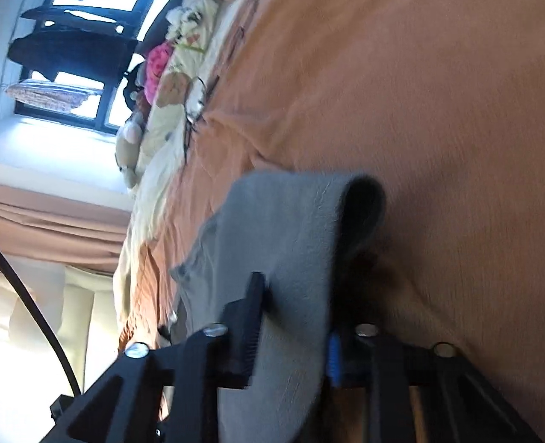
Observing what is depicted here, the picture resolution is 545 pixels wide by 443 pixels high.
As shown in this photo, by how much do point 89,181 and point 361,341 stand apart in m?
1.612

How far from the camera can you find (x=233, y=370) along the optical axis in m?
0.067

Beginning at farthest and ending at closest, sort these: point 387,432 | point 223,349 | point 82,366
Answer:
1. point 82,366
2. point 223,349
3. point 387,432

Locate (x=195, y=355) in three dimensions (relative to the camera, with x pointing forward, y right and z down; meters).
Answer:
(0.066, -0.021, 0.036)

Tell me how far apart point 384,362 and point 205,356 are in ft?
0.154

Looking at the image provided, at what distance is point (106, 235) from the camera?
134.6 cm

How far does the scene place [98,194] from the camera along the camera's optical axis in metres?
1.287

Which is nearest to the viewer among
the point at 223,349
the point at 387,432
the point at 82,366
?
the point at 387,432

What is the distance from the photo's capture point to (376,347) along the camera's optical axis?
67 millimetres

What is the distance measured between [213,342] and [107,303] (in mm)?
1781

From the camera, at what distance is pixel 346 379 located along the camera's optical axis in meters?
0.065

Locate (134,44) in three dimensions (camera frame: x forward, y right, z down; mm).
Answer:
(1231, -845, -1036)

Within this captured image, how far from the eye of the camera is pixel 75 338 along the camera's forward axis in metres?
1.188

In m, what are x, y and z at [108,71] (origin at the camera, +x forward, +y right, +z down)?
(1.232, -0.992, -0.870)

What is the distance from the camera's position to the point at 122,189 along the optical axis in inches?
53.92

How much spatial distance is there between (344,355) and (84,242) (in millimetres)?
1670

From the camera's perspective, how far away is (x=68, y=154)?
4.224 ft

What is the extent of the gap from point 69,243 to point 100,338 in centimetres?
57.5

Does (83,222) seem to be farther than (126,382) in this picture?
Yes

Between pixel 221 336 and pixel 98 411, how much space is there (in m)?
0.045

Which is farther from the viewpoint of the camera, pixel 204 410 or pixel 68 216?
pixel 68 216

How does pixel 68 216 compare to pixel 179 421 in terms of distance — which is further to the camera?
pixel 68 216

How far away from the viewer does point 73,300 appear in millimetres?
1339
